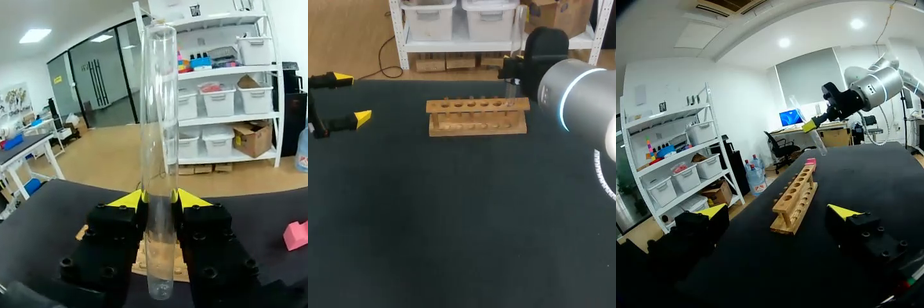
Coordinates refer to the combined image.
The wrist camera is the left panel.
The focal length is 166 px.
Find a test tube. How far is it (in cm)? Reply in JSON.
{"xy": [158, 144], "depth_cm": 9.4}
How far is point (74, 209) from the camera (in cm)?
38.5
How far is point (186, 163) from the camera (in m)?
1.644
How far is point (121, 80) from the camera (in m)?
3.337
